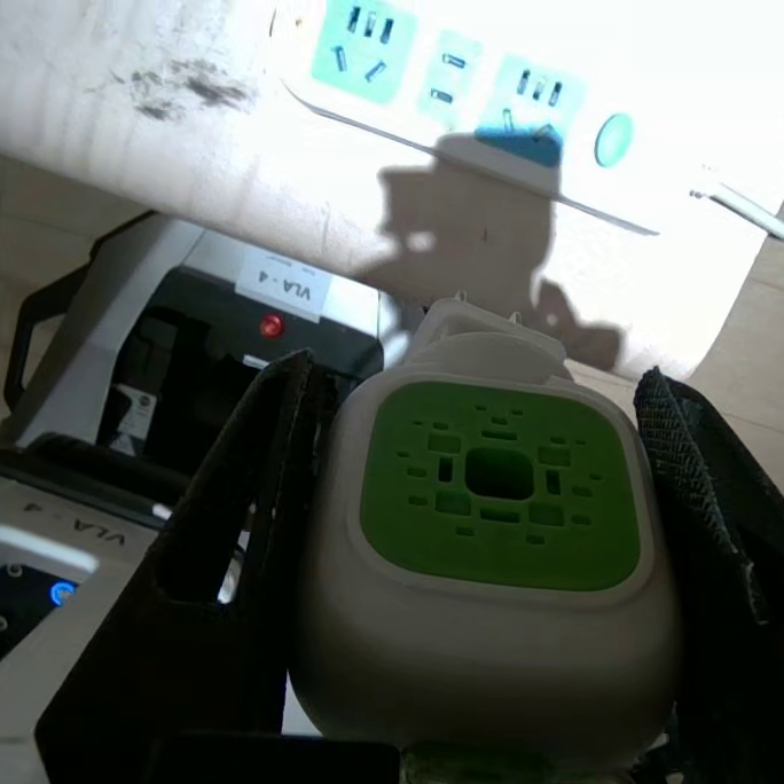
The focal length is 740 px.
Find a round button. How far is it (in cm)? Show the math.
Position in the image: (616, 138)
Edge pixels: (601, 165), (626, 114)
Apparent size = √((626 - 601)² + (165 - 114)²) = 57 px
Real size ≈ 2.2 cm
Distance = focal length × real size / apparent size = 740 × 2.2 / 57 = 28.6 cm
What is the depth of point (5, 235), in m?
1.126
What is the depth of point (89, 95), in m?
0.324
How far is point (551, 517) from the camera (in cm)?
8.6
